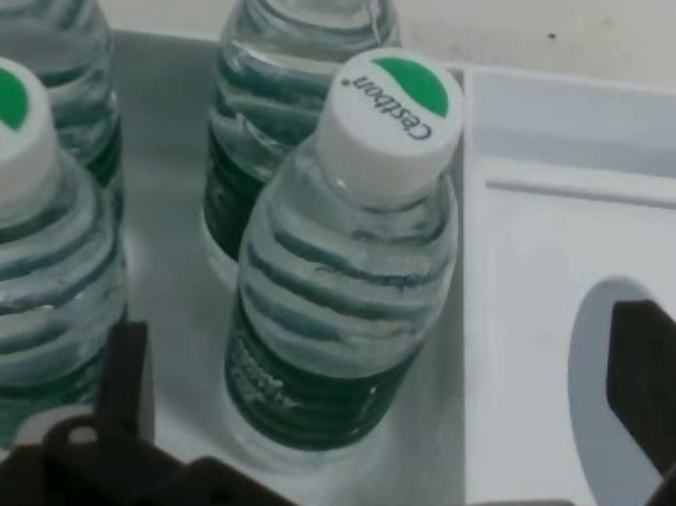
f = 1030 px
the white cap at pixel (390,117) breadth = 3 cm
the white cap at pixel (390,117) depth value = 23 cm
